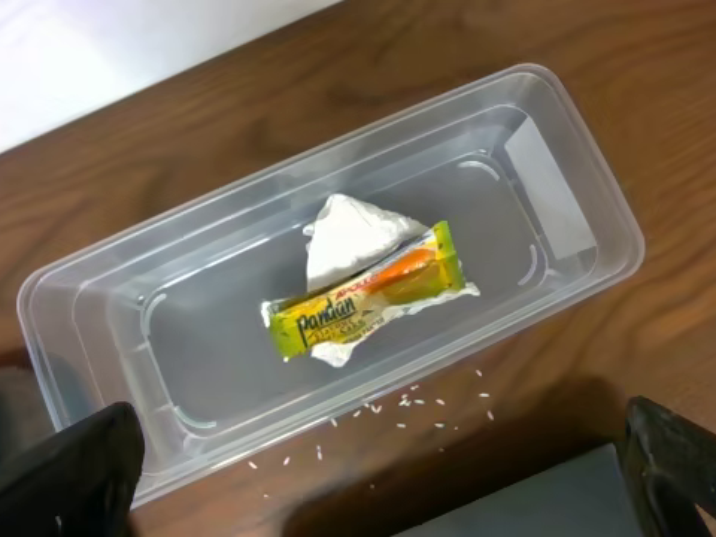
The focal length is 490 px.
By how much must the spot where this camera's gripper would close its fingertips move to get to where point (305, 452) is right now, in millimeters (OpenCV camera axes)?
(-39, 96, 248)

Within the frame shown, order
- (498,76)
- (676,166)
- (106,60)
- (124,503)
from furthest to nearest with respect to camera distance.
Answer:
(676,166)
(106,60)
(498,76)
(124,503)

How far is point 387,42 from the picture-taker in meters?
0.382

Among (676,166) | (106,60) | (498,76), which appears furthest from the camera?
(676,166)

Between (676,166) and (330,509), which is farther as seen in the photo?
(676,166)

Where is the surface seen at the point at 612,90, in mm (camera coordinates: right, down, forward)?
(202, -141, 375)

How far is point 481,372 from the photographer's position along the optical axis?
1.141ft

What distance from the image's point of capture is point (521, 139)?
0.338 meters

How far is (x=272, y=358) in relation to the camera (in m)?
0.349

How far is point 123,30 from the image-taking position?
317mm

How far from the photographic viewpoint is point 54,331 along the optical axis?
0.908ft

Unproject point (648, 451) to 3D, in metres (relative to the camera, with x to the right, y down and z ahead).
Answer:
(0.052, 0.033, 0.085)

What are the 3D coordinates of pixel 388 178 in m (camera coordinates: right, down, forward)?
(0.023, -0.068, 0.362)

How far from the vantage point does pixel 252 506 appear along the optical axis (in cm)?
33.9

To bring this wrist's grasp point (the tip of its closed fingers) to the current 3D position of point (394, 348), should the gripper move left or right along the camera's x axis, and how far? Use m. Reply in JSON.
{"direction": "right", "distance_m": 0.024}

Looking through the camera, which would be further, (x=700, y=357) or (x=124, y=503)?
(x=700, y=357)

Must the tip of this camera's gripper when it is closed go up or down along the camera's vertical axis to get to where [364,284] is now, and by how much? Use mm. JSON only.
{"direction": "up", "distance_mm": 24}

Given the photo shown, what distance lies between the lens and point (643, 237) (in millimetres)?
353

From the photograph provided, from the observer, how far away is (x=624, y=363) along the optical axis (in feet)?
1.137

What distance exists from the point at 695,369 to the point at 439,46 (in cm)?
31.1

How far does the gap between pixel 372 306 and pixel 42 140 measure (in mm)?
289

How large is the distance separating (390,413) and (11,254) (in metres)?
0.306

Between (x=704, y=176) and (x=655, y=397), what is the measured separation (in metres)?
0.174

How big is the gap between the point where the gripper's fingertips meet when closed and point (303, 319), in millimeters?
217

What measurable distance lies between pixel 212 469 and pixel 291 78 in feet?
0.972

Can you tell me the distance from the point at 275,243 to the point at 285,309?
6.6cm

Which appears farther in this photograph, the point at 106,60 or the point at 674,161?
the point at 674,161
